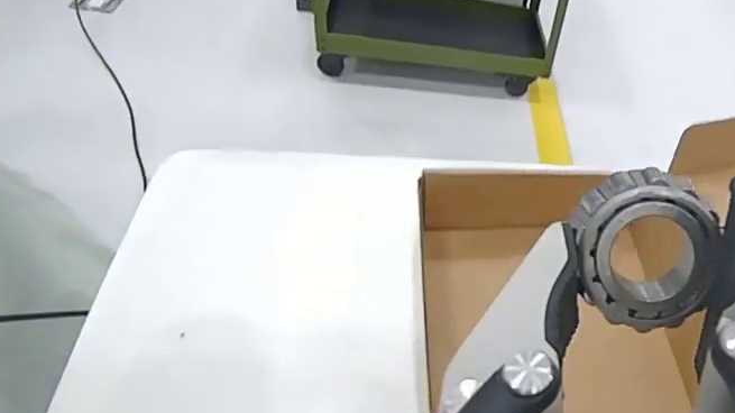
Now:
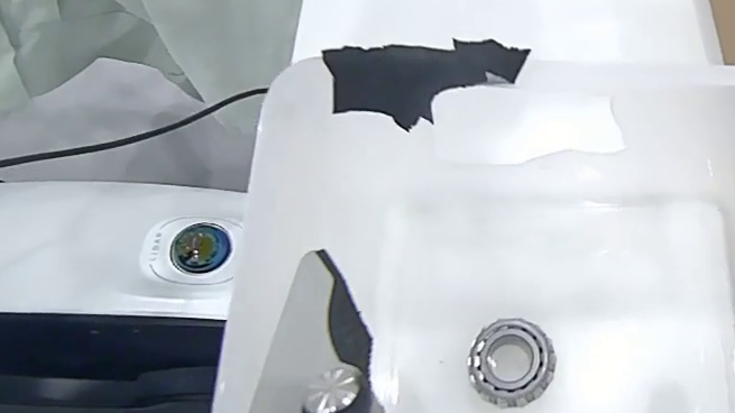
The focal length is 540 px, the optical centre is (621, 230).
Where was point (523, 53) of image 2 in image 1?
out of view
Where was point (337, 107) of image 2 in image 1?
out of view
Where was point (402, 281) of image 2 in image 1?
out of view
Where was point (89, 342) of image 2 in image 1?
out of view
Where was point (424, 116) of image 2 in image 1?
out of view
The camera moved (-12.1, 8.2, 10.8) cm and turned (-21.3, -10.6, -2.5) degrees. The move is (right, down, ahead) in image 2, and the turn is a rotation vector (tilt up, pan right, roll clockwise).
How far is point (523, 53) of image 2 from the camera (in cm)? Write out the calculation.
Match in image 1: out of view, so can't triangulate
Depth ~ 17.6 cm
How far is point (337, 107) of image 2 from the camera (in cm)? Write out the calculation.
Match in image 1: out of view, so can't triangulate
Depth ~ 19.0 cm
